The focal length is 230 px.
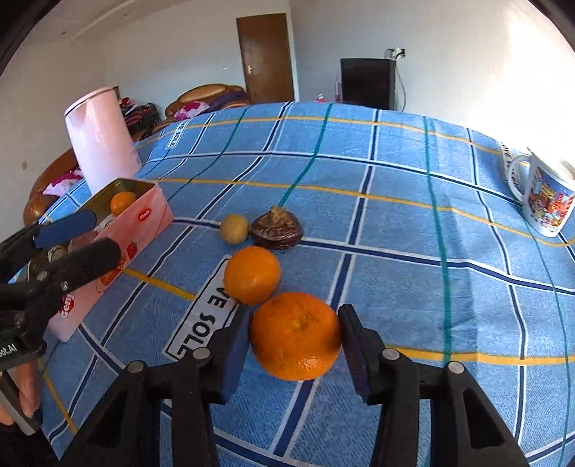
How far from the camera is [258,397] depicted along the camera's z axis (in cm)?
10.2

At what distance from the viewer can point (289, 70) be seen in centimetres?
351.5

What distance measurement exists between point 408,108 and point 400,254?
1.57m

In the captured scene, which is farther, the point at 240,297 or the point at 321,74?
the point at 321,74

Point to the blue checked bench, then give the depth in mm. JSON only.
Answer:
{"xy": [403, 285], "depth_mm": 143}

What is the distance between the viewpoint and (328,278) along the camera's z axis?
0.517 feet

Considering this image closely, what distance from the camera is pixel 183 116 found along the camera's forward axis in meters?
2.84

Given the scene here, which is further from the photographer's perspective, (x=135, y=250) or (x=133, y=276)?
(x=135, y=250)

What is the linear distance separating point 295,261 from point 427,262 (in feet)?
0.34

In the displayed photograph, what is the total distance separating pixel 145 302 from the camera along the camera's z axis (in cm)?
15.5

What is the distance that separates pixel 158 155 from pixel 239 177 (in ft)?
0.88

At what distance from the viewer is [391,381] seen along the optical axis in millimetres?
57

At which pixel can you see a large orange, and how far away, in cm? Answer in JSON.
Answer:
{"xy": [295, 336], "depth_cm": 9.1}

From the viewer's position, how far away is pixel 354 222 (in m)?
0.20

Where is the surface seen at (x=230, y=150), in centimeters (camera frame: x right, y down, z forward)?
(-9.3, -13.7, 35.2)

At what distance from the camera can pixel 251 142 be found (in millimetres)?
347

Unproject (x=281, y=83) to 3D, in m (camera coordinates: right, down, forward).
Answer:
(-0.127, -2.827, 3.658)

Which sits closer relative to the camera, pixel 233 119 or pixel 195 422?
pixel 195 422
